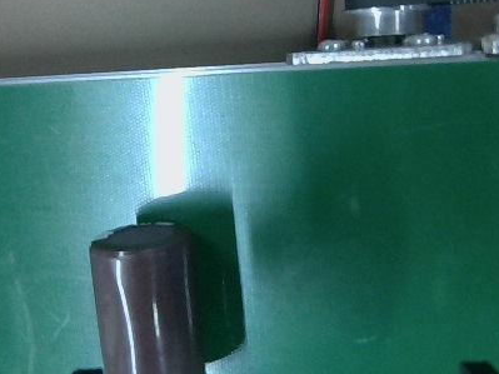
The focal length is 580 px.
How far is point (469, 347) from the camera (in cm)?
16.5
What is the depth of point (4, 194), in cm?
20.4
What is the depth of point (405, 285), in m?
0.166
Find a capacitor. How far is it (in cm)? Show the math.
Pixel: (154, 369)
Endpoints: (99, 327), (195, 315)
Size in pixels = √((195 − 99)² + (327 − 315)²) = 97 px
Real size ≈ 2.8 cm
Distance = focal length × real size / size in pixels = 580 × 2.8 / 97 = 16.7 cm
